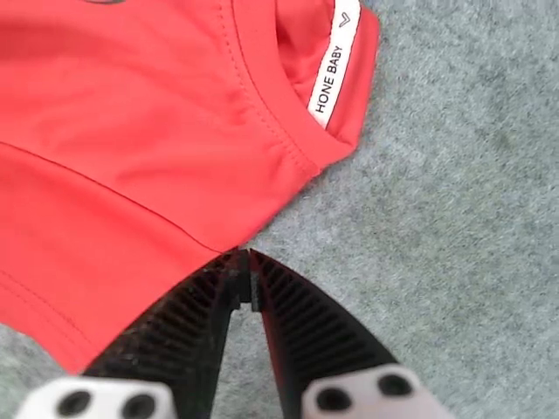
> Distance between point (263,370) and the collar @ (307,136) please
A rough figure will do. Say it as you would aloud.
thirteen centimetres
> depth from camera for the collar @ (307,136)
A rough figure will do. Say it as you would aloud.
seventeen centimetres
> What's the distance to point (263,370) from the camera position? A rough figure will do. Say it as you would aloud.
twenty-two centimetres
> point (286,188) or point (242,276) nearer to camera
point (242,276)
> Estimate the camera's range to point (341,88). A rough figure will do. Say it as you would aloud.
seventeen centimetres
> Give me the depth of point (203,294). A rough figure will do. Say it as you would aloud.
eleven centimetres
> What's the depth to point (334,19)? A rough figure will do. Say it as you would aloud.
sixteen centimetres
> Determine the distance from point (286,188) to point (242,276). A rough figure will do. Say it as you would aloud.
seven centimetres
